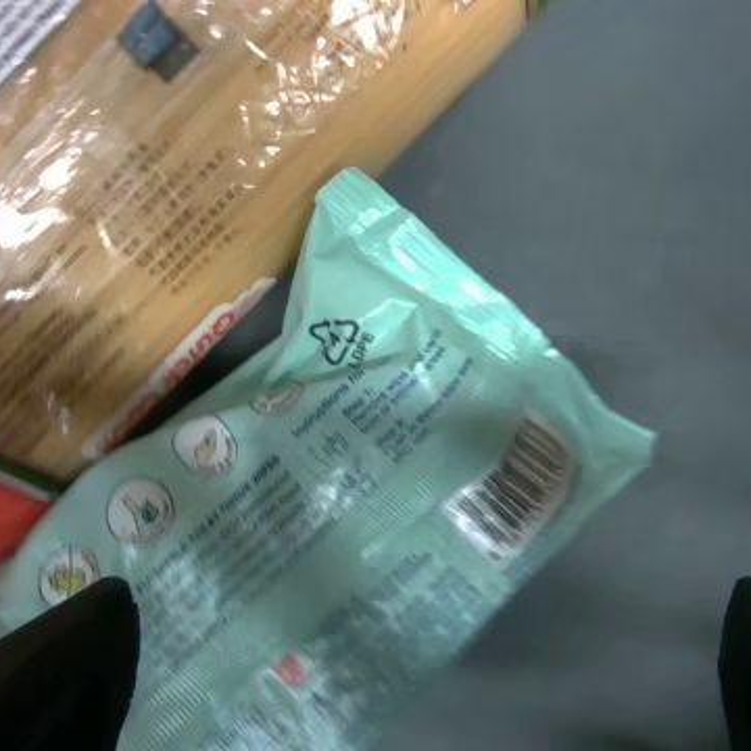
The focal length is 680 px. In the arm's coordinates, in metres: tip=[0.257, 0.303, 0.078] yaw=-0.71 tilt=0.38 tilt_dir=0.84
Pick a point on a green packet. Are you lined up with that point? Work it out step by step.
Green packet: at (338, 510)
Going straight down, the gripper lands at: (411, 539)
Error right in the picture ≈ -0.014 m
Error up in the picture ≈ 0.005 m
Picture right, in the arm's axes = (cos(yaw), sin(yaw)) = (cos(-0.71), sin(-0.71)) = (0.758, -0.652)
Picture up, in the arm's axes = (-sin(yaw), cos(yaw)) = (0.652, 0.758)
Move = error right × picture right + error up × picture up = -0.014 × (0.758, -0.652) + 0.005 × (0.652, 0.758) = (-0.007, 0.013) m
Target = tip + move = (0.257, 0.303) + (-0.007, 0.013) = (0.250, 0.316) m
Length of the move = √((-0.007)² + 0.013²) = 0.015 m
Lined up (within 0.02 m)? 0.015 < 0.02, so yes
